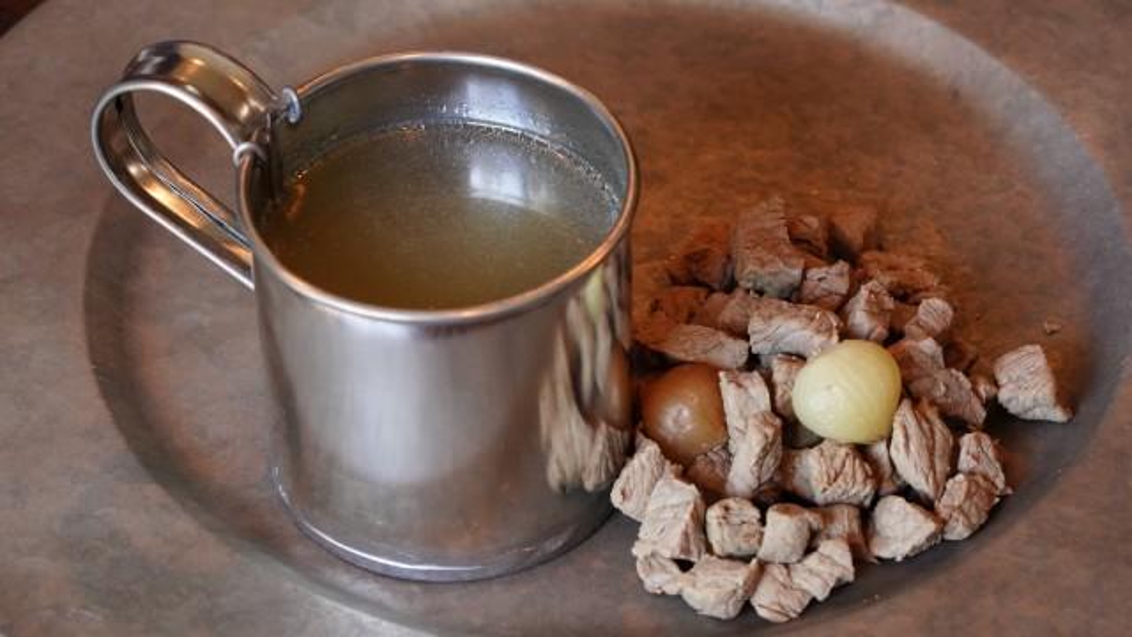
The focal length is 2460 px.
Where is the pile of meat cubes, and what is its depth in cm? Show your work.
Location: (768, 459)
Edge pixels: (711, 614), (892, 253)
Size in the image = √((892 − 711)² + (614 − 253)²) = 404 px
Actual size ≈ 9.7 cm
Distance = focal length × actual size / size in the image = 2460 × 9.7 / 404 = 59.1 cm
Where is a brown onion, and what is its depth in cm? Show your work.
Location: (685, 411)
Edge pixels: (683, 365), (685, 464)
Size in the image = √((685 − 683)² + (464 − 365)²) = 99 px
Actual size ≈ 2.4 cm
Distance = focal length × actual size / size in the image = 2460 × 2.4 / 99 = 59.6 cm
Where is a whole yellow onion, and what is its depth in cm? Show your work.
Location: (849, 391)
Edge pixels: (796, 414), (899, 368)
Size in the image = √((899 − 796)² + (414 − 368)²) = 113 px
Actual size ≈ 2.7 cm
Distance = focal length × actual size / size in the image = 2460 × 2.7 / 113 = 58.8 cm
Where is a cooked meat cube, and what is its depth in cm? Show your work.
Location: (749, 432)
Edge pixels: (743, 372), (754, 492)
Size in the image = √((754 − 743)² + (492 − 372)²) = 121 px
Actual size ≈ 2.8 cm
Distance = focal length × actual size / size in the image = 2460 × 2.8 / 121 = 56.9 cm
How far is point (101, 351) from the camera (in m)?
0.63
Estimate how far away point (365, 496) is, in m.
0.57
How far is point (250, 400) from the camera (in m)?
0.63
